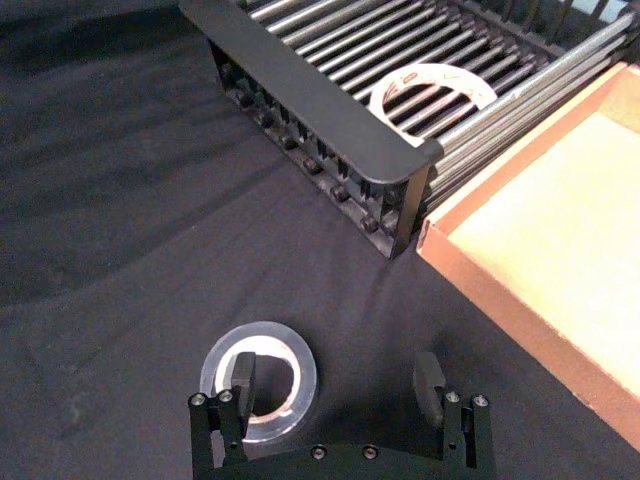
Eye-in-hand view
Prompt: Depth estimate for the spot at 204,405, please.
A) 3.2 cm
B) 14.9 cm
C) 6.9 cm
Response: B)

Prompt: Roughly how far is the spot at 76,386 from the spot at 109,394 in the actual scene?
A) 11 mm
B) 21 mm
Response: B)

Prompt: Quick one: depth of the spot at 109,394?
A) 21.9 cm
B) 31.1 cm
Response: A)

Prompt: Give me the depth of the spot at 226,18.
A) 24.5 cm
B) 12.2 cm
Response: A)

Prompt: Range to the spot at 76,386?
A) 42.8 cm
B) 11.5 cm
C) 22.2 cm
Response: C)

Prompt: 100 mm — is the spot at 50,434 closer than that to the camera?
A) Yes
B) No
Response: B)

